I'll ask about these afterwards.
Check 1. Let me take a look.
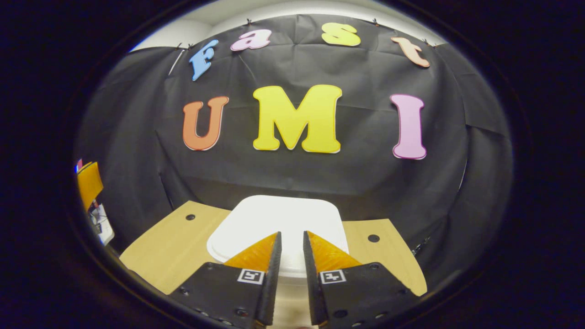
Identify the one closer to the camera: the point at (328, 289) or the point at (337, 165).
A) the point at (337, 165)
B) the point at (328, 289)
B
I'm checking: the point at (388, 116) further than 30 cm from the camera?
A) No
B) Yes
B
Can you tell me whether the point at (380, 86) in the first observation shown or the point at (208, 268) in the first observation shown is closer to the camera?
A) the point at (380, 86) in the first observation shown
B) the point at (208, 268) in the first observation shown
B
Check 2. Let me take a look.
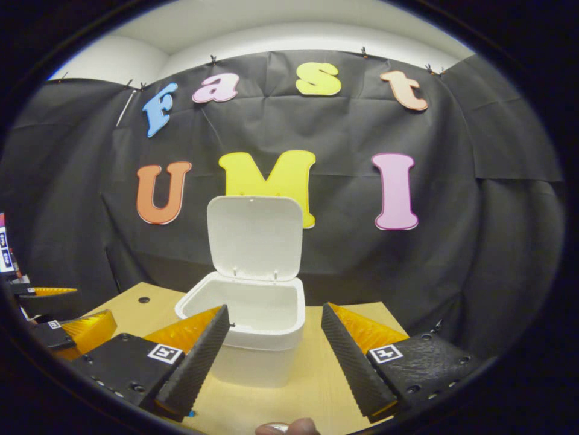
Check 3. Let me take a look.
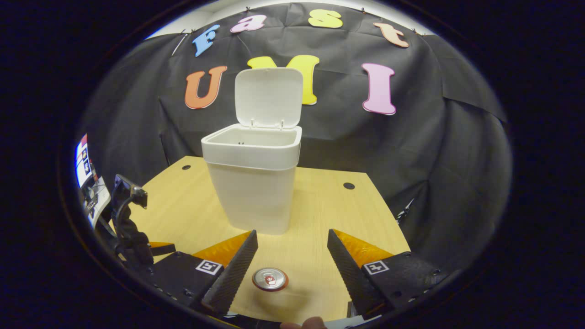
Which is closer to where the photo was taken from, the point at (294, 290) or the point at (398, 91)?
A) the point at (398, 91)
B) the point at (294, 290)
B
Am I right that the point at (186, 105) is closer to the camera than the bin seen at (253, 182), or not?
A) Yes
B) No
B
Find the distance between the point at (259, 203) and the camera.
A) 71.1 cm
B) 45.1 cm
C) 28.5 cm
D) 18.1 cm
C
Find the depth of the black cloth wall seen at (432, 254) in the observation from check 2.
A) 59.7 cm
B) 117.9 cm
A
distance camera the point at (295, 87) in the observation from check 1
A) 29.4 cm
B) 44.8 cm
B
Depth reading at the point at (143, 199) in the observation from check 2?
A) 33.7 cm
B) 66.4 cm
B
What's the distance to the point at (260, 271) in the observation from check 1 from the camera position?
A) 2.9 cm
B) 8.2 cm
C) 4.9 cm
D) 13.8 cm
B
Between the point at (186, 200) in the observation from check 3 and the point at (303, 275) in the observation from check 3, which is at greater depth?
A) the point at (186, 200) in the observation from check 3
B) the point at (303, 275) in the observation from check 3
A
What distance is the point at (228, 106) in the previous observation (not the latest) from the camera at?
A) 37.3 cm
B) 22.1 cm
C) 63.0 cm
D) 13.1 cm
C
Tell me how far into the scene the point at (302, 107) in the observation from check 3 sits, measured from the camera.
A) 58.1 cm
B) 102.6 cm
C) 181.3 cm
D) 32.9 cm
A
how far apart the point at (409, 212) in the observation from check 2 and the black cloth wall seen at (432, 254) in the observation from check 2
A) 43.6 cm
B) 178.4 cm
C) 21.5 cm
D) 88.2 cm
C
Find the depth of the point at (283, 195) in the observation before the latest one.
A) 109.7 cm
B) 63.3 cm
B
